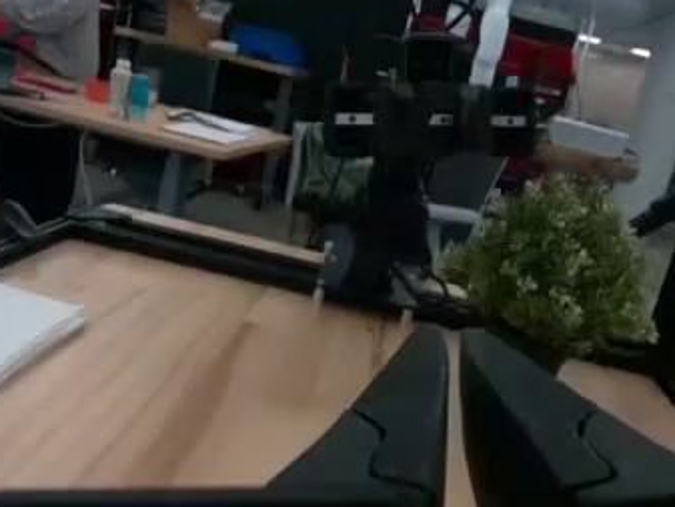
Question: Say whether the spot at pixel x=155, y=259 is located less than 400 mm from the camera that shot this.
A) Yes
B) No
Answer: B)

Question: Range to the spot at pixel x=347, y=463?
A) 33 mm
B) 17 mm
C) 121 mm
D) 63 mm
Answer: D)

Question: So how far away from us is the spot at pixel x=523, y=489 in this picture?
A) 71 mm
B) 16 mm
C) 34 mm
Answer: A)

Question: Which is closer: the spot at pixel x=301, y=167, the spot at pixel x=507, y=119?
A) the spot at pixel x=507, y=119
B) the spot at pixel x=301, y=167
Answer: A)

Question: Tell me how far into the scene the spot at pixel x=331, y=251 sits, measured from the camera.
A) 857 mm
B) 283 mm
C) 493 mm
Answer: A)

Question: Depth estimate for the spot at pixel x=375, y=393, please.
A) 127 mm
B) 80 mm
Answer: B)

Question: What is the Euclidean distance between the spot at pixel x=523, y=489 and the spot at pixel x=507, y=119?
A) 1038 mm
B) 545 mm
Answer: B)

